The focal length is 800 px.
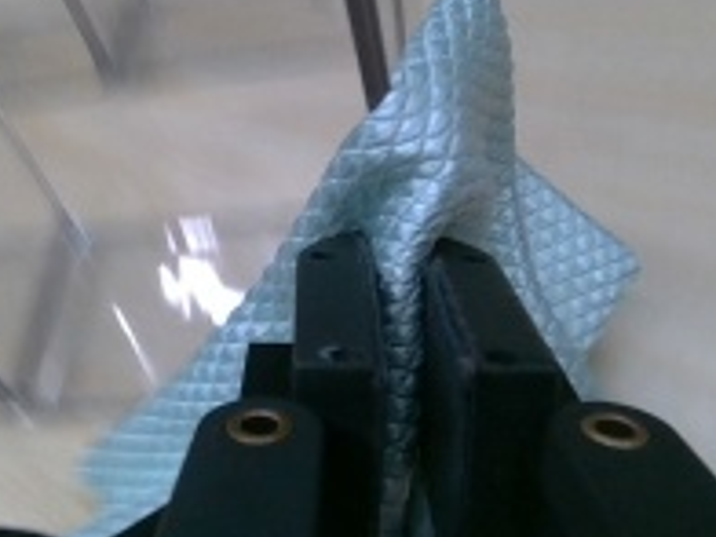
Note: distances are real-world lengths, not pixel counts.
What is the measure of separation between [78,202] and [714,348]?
0.142 m

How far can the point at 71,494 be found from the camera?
0.145 metres

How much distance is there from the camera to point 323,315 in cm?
8.2

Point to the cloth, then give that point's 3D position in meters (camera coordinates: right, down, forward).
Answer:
(451,93), at (0.011, -0.021, 0.097)

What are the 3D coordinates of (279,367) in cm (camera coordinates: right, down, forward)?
(-0.9, 1.1, 8.7)

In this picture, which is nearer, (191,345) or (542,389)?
(542,389)

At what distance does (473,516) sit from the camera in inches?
2.92

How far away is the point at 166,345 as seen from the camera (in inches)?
6.36

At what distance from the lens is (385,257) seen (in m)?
0.097

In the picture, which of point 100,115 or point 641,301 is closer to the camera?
point 641,301

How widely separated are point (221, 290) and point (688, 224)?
0.095 m

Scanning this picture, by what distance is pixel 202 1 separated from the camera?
234 mm

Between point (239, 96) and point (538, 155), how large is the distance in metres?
0.079

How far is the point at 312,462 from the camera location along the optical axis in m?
0.064

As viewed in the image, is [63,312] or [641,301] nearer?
[641,301]

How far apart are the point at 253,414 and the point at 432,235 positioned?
0.126ft

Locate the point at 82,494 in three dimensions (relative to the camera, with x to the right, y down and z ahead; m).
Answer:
(-0.051, 0.042, 0.144)

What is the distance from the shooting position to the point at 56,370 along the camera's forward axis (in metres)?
0.162
